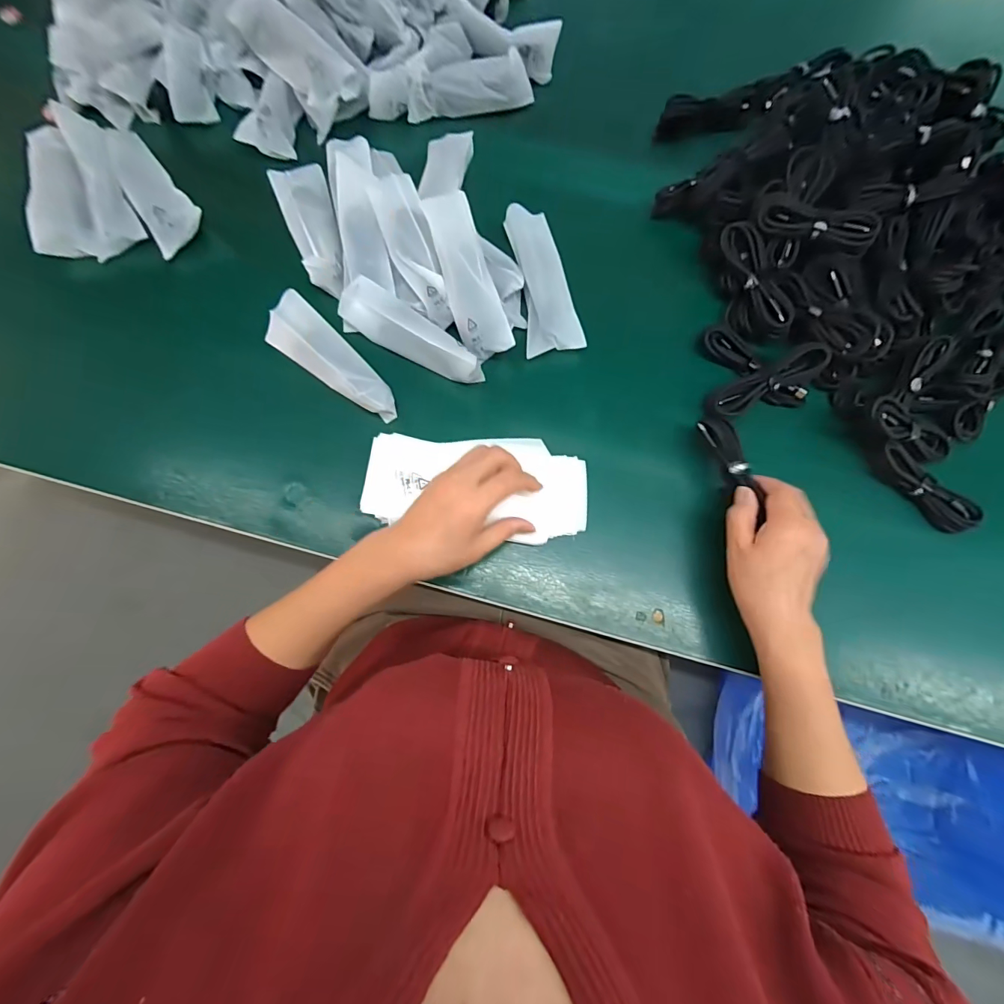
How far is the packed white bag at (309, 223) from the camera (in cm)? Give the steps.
Edge pixels: (290, 170), (339, 298)
Real span ≈ 14.1 cm
Apparent span = sqrt((339 - 290)^2 + (298 - 170)^2) = 137 px
Focal length ≈ 420 px
Distance from the camera = focal length * real span / apparent span = 420 * 14.1 / 137 = 43.2 cm
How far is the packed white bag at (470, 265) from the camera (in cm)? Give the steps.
Edge pixels: (437, 195), (491, 356)
Real span ≈ 16.5 cm
Apparent span = sqrt((491 - 437)^2 + (356 - 195)^2) = 170 px
Distance from the camera = focal length * real span / apparent span = 420 * 16.5 / 170 = 40.8 cm
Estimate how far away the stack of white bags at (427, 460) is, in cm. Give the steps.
Edge pixels: (364, 484), (587, 494)
Real span ≈ 20.9 cm
Apparent span = sqrt((587 - 364)^2 + (494 - 484)^2) = 223 px
Distance from the camera = focal length * real span / apparent span = 420 * 20.9 / 223 = 39.4 cm
